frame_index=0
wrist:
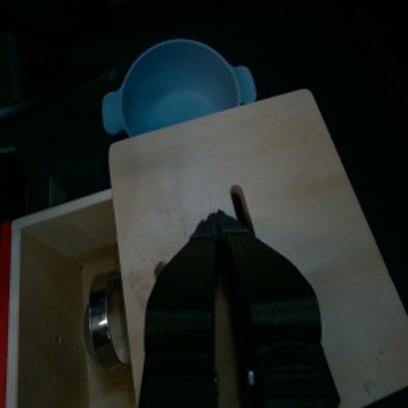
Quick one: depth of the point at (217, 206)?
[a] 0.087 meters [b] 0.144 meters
[b]
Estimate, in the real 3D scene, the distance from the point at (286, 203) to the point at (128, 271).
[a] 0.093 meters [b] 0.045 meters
[a]
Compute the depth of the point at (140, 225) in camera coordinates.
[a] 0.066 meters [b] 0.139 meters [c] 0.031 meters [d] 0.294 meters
[b]
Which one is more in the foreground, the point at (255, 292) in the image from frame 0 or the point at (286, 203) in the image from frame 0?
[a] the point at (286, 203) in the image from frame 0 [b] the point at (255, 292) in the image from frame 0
[b]
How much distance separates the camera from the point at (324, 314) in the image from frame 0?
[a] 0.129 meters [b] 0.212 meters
[a]
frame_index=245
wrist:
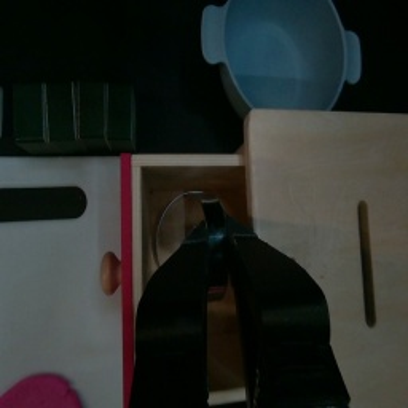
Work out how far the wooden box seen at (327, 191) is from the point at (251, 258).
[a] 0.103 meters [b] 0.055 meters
[a]
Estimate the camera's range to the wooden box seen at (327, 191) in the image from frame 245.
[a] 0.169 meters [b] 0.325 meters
[a]
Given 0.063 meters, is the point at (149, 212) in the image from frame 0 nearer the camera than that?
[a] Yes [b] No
[b]
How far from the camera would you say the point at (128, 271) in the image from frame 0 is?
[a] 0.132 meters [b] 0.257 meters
[a]
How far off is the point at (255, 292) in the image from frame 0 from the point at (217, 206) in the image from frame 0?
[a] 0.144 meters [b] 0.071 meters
[b]
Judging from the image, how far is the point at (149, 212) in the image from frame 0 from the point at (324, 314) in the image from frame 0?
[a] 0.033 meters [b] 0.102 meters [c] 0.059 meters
[b]
